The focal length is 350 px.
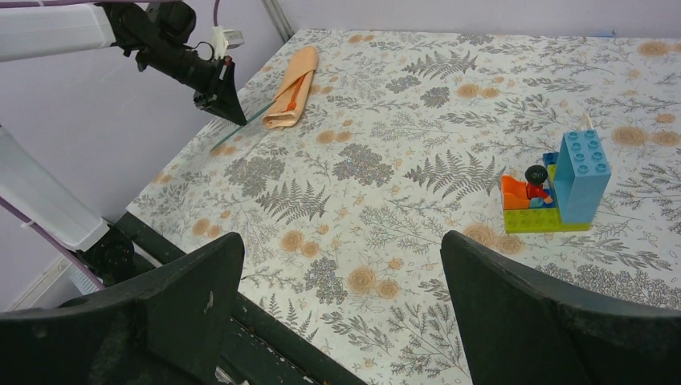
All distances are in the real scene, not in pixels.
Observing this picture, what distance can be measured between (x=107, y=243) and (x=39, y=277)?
0.383 metres

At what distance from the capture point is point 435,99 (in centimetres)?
66.9

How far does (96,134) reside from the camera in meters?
0.758

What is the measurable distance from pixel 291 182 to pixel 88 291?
17.79 inches

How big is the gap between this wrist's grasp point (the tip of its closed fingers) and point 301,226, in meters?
0.450

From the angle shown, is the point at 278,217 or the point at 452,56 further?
the point at 452,56

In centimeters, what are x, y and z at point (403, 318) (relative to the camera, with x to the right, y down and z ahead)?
(7.7, 15.8, 44.7)

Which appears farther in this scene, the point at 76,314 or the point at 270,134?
the point at 270,134

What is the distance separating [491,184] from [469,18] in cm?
42.7

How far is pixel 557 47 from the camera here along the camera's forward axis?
2.100 ft

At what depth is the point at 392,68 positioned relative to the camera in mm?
772

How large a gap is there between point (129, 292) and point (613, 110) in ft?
2.155

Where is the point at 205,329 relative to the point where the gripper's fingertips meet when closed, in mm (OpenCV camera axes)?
(-43, 23, -41)

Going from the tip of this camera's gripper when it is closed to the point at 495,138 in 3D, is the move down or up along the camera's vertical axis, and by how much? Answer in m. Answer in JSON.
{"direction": "up", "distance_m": 0.114}

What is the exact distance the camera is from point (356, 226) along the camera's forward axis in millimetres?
555

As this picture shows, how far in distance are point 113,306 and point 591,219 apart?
1.594 ft

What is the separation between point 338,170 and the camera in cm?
64.3

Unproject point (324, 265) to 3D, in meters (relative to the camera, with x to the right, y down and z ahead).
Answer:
(-0.031, 0.105, 0.534)

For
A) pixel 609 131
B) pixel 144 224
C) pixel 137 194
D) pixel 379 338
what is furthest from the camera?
pixel 137 194

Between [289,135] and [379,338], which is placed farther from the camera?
[289,135]

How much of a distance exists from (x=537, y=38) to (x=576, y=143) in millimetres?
408

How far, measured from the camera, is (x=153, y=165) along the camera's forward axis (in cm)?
87.8

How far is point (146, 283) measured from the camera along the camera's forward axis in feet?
0.293

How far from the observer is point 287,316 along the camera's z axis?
50.4cm

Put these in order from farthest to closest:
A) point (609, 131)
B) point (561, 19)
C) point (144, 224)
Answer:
1. point (144, 224)
2. point (561, 19)
3. point (609, 131)

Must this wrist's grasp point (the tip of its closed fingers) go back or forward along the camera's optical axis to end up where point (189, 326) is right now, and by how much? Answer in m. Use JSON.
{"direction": "back", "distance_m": 0.052}

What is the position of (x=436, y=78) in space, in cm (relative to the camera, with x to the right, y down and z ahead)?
(18.8, -24.1, 70.3)
